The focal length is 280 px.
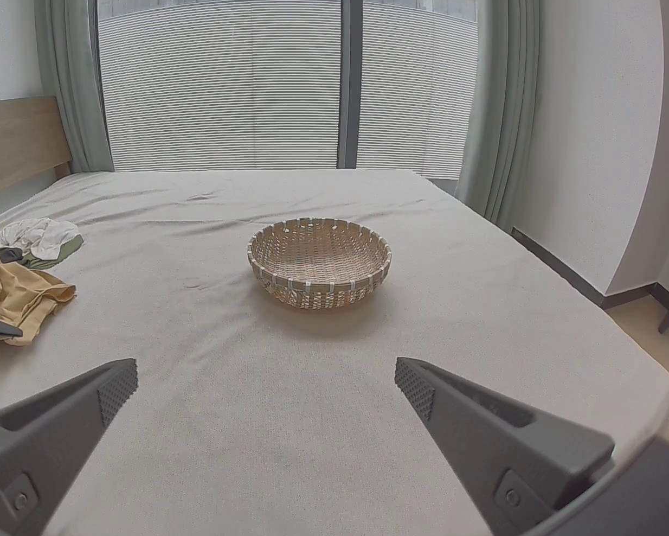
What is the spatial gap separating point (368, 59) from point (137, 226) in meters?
1.320

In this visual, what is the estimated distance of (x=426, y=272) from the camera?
643 mm

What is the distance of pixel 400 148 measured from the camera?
4.889 feet

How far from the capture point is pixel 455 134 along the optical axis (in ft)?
4.912

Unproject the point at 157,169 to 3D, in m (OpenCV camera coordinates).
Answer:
(-0.997, -0.549, 1.322)

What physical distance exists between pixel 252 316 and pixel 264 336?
50mm

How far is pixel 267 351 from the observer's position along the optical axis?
41.4cm

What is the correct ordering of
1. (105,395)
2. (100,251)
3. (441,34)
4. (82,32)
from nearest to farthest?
(105,395), (100,251), (82,32), (441,34)

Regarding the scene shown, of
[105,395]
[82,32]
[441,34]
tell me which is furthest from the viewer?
[441,34]

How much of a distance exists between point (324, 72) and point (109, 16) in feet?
4.181

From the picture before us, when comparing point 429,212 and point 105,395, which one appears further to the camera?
point 429,212

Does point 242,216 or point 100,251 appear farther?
point 242,216

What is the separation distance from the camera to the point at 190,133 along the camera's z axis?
1.275 metres

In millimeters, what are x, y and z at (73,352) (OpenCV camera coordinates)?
(-407, 160, 327)

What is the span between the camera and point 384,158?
1.507 metres

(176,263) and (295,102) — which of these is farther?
(295,102)

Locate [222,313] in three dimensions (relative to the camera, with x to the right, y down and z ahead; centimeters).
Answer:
(-19.3, 8.4, 46.9)

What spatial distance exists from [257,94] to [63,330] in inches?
54.71

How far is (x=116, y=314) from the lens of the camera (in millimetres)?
417

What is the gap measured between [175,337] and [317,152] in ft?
4.410

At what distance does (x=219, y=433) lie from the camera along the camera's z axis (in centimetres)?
29.9

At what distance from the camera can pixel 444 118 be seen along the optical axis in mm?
1438

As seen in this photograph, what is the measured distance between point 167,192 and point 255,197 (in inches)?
14.19
